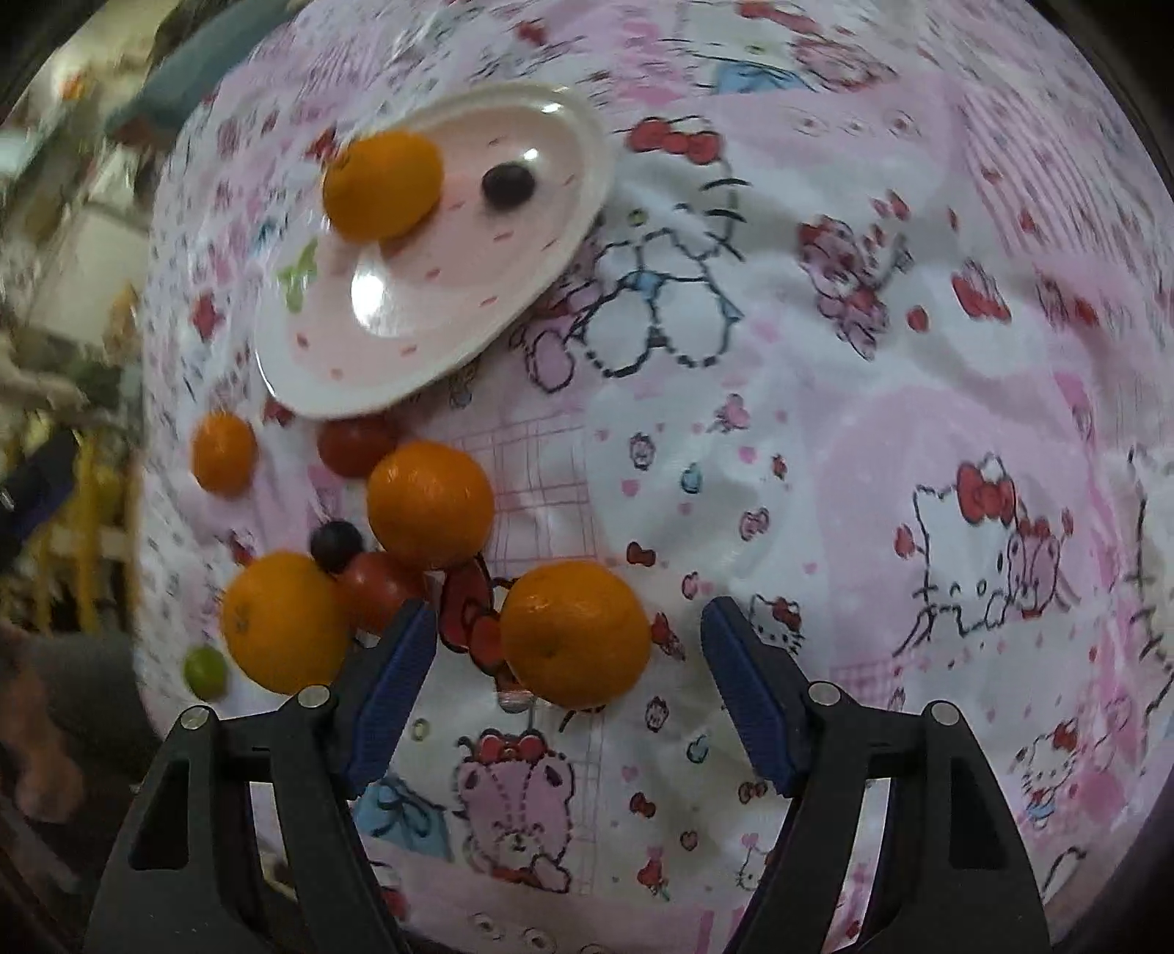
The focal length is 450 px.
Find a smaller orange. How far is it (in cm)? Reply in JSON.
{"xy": [577, 634], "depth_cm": 11.1}
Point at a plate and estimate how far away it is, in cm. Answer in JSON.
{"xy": [356, 326], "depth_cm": 19.6}
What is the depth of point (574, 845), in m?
0.115
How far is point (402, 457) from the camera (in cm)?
13.8
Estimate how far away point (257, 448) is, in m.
0.203
